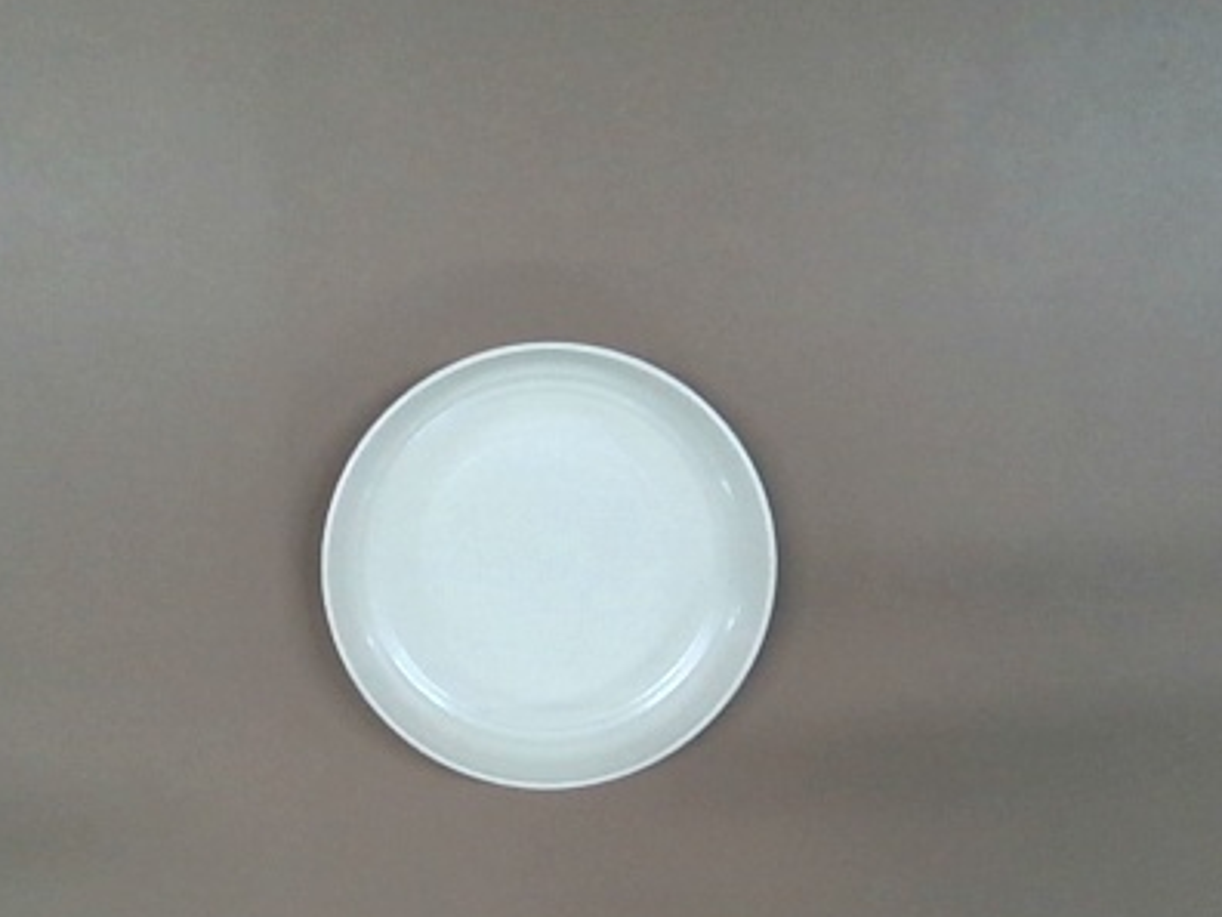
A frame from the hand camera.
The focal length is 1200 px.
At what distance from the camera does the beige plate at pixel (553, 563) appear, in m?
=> That's 0.543 m.
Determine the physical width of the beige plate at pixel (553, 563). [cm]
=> Close to 19.9 cm.
